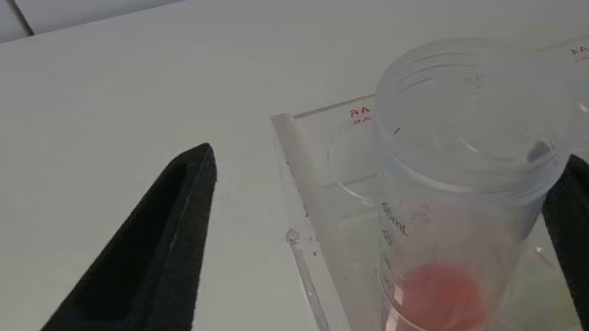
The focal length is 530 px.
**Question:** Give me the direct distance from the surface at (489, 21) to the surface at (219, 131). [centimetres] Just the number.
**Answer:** 15.9

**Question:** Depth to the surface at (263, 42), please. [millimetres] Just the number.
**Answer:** 286

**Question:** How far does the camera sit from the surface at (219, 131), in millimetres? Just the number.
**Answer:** 251

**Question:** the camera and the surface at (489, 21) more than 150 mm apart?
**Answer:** yes

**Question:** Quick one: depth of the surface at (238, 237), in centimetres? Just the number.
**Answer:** 21.5

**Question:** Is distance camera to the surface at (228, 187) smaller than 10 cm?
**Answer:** no

